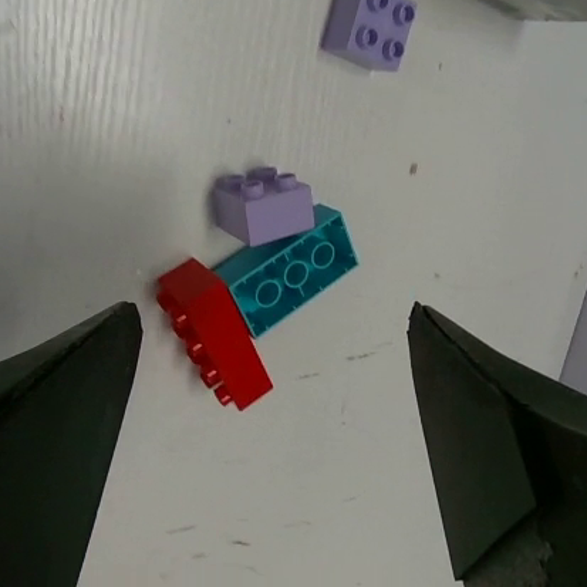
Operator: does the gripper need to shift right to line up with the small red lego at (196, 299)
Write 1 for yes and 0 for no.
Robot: 0
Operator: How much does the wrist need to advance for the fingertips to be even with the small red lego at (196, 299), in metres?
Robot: I'd say 0.046 m.
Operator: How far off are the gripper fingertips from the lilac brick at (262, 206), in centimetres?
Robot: About 8.4 cm straight-line.
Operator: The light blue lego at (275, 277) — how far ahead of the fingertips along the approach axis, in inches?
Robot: Approx. 2.8 in.
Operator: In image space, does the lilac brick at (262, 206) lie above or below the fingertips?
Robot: The lilac brick at (262, 206) appears above the fingertips in the picture.
